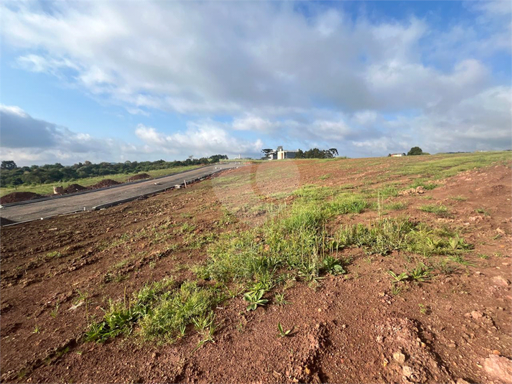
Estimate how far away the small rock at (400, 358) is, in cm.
155.7
